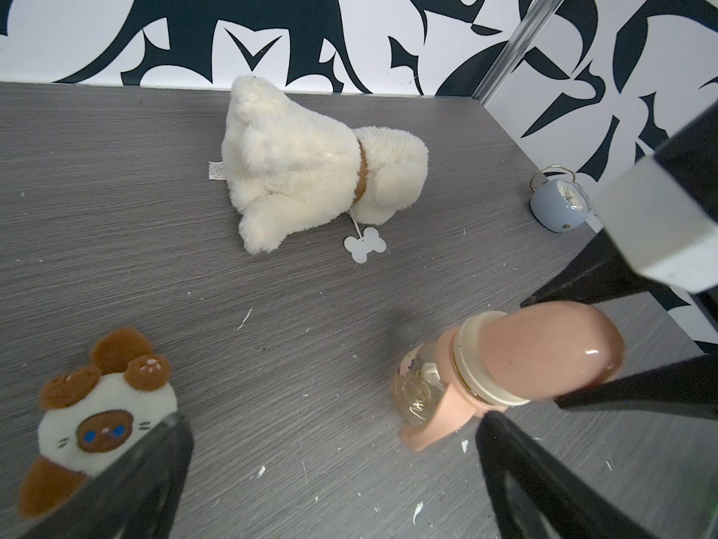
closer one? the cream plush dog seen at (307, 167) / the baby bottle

Pretty sure it's the baby bottle.

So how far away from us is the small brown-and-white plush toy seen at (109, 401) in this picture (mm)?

192 mm, roughly.

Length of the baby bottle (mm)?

Best guess, 169 mm.

